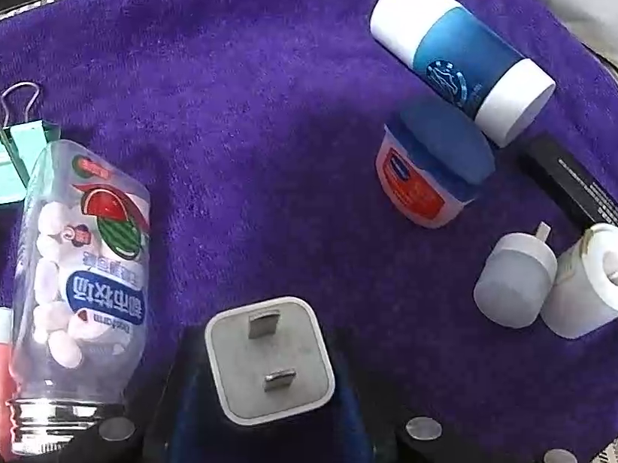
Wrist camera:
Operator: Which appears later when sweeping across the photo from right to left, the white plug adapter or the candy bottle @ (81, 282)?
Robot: The candy bottle
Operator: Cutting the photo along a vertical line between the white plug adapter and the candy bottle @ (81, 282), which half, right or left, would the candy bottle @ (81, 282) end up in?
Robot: Left
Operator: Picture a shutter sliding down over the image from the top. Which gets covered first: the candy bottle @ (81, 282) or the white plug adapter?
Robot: The candy bottle
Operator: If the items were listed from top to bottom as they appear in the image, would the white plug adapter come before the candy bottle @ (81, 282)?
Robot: No
